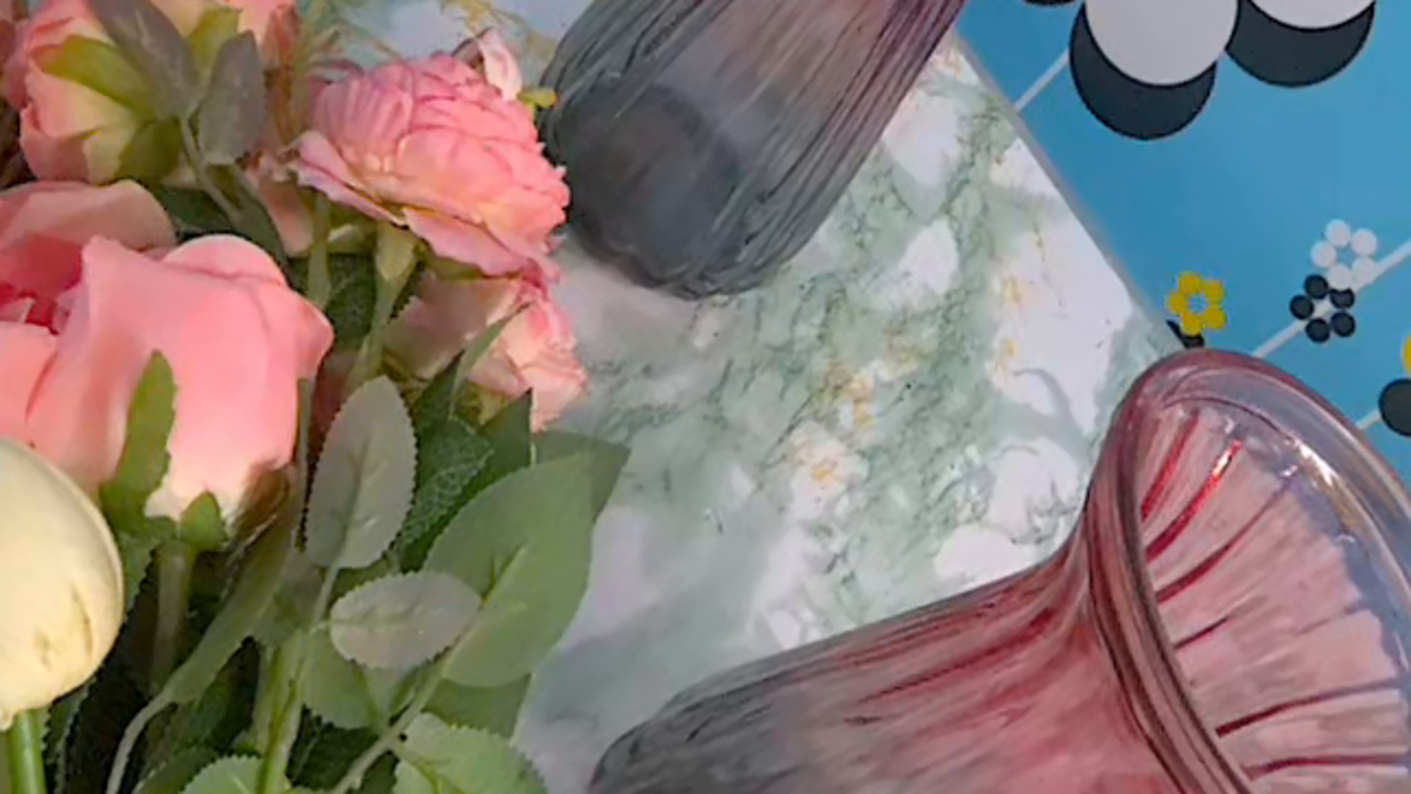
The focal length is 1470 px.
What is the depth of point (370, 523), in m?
0.319
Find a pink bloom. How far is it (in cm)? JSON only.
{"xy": [423, 152], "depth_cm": 34.4}
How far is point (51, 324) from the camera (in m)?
0.302
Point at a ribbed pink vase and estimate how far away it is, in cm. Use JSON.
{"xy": [729, 71], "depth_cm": 44.7}
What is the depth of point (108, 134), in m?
0.357
